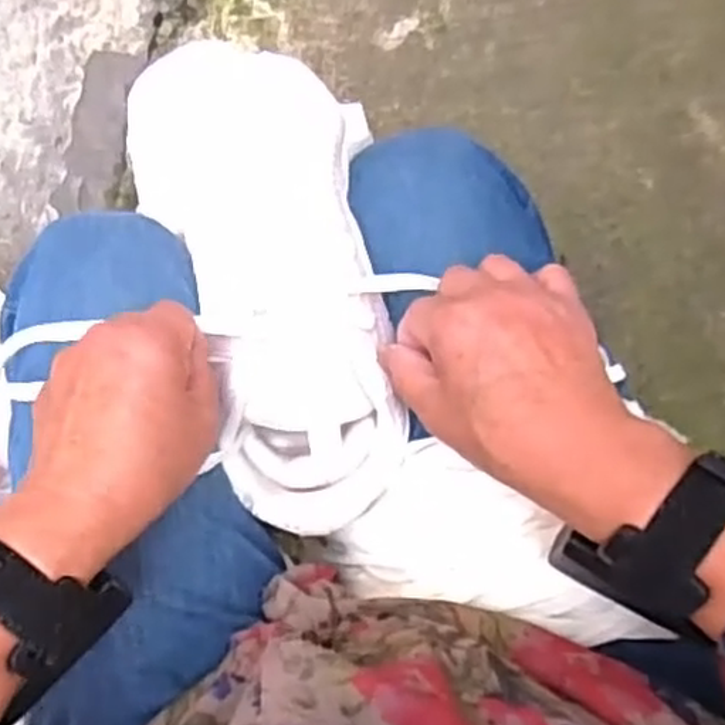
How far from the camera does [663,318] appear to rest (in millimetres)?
931

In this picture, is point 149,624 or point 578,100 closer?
point 149,624

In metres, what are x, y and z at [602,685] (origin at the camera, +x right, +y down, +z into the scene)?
(0.091, 0.124, 0.368)

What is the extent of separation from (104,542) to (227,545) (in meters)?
0.124

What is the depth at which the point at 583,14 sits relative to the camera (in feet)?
3.037

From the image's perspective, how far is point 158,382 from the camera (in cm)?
35.6

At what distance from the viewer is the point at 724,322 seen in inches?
36.34

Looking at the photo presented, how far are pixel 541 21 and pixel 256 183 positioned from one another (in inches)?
21.47

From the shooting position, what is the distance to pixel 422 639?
0.372 m

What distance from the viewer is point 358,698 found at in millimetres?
340

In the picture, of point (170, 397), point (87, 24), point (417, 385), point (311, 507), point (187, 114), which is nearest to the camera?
point (170, 397)

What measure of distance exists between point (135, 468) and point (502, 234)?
0.241 metres

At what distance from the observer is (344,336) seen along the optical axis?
0.447 m

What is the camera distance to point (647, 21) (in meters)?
0.936

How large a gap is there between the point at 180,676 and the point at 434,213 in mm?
255

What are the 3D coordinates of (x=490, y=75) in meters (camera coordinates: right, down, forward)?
(0.124, -0.281, 0.908)

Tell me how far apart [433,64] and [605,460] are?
2.098 feet

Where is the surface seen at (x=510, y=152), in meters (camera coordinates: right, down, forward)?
(0.142, -0.204, 0.904)

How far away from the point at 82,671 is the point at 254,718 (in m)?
0.117

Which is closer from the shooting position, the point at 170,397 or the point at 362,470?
the point at 170,397

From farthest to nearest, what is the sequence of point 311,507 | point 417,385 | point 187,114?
point 187,114 → point 311,507 → point 417,385

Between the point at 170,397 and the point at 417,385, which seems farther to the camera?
the point at 417,385

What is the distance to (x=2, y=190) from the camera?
33.60 inches
